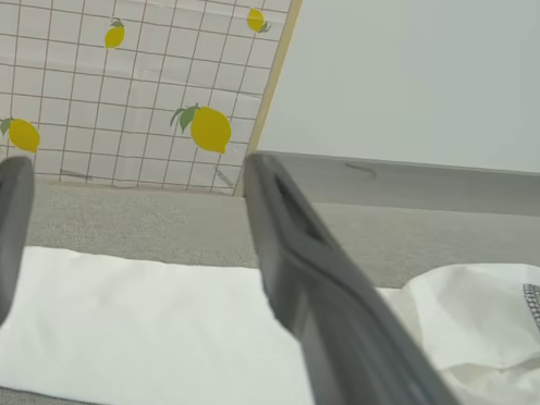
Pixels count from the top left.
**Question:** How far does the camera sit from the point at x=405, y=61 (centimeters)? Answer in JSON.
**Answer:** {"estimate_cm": 129.6}

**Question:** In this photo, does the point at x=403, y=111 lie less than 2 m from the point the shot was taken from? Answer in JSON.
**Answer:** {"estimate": true}

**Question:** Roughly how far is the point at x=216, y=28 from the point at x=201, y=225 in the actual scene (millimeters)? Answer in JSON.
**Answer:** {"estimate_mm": 551}

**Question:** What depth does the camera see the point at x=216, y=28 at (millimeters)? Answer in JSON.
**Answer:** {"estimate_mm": 878}

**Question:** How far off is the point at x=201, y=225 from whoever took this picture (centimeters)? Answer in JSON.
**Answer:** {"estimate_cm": 42.4}

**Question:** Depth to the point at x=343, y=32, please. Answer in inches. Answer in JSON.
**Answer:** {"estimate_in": 46.9}

